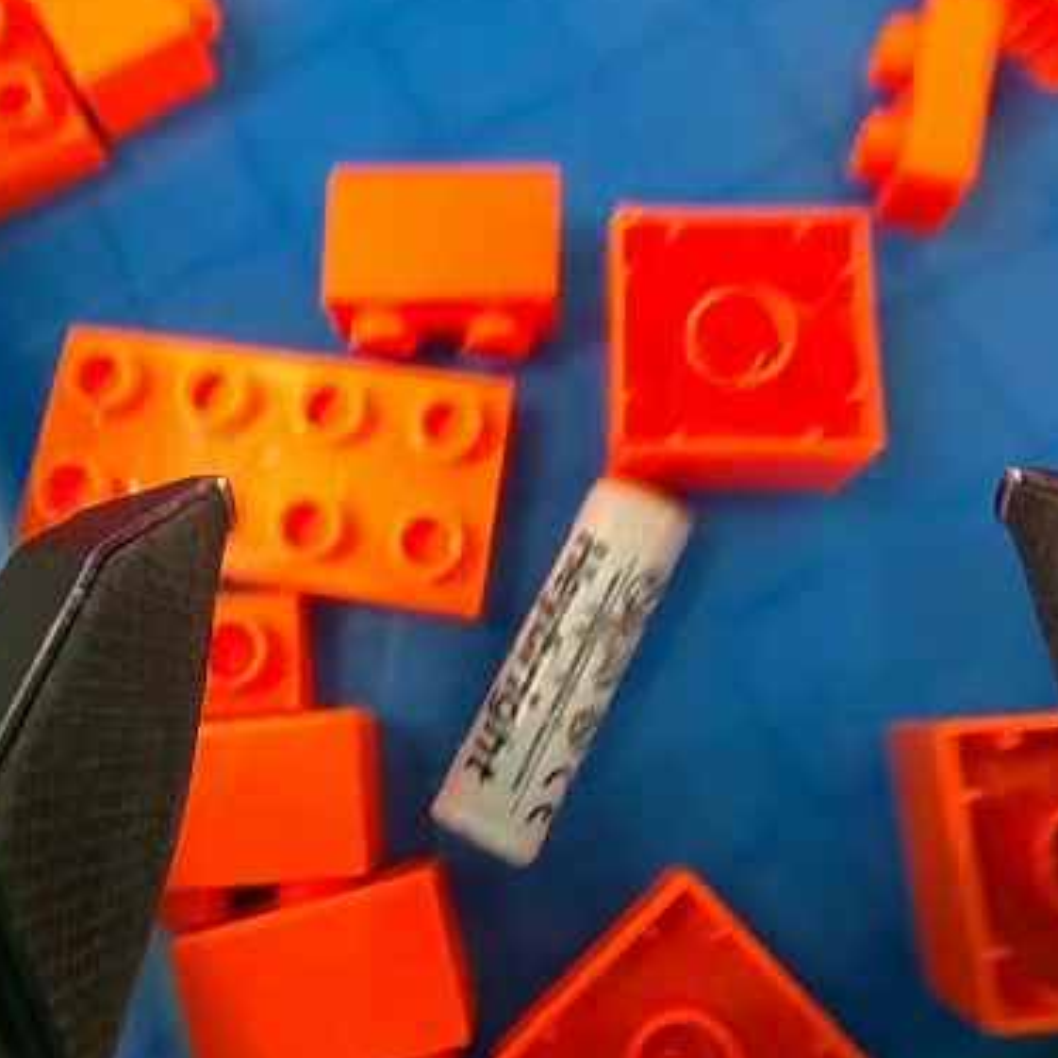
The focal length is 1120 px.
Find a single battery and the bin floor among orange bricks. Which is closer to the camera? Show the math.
Single battery: pixel (555, 669), depth ≈ 13.3 cm
Bin floor among orange bricks: pixel (213, 89), depth ≈ 17.1 cm
Compare the depths: 13.3 < 17.1
Closer: single battery
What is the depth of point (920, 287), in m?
0.154
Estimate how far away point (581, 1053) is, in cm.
11.8
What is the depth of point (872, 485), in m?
0.146
